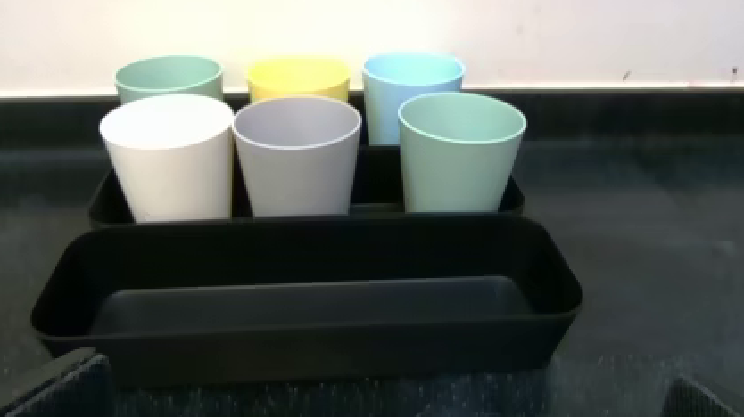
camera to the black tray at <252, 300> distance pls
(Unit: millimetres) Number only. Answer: 331
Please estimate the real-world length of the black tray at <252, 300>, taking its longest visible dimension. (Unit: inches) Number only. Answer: 10.1
